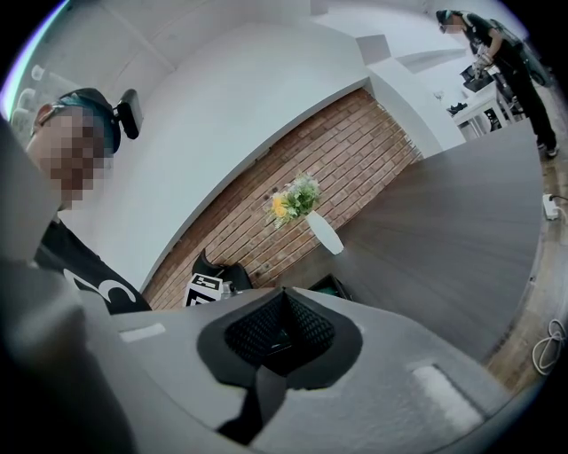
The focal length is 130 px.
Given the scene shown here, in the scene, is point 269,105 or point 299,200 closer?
point 299,200

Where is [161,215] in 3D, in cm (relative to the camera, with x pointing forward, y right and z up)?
(77.4, -90.6, 7.5)

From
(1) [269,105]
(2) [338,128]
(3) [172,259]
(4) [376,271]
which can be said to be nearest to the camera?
(4) [376,271]

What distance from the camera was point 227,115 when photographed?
658 mm

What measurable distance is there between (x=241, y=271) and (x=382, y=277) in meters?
0.612

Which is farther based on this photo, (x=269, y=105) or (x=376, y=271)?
(x=269, y=105)

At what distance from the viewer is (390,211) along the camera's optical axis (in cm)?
46.3

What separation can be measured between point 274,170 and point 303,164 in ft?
0.601

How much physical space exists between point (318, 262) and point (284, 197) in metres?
0.333

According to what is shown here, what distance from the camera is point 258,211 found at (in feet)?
2.713

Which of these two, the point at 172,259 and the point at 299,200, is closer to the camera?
the point at 299,200

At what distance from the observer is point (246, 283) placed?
631 millimetres

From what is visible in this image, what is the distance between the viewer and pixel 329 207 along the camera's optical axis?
776 mm

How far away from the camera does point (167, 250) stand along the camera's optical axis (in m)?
0.849

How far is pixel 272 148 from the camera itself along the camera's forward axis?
30.64 inches

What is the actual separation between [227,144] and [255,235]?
58.2cm

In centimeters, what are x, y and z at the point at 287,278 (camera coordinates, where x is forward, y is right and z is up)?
(68.8, 1.1, -28.7)

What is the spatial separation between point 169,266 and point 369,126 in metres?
1.930

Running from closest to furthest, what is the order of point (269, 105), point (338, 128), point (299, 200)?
point (299, 200)
point (269, 105)
point (338, 128)

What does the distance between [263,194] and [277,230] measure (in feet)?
0.780

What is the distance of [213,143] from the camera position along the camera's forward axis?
2.247 ft

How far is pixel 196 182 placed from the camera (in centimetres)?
72.0

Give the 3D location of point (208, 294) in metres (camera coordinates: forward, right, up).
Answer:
(0.182, -0.122, -0.111)
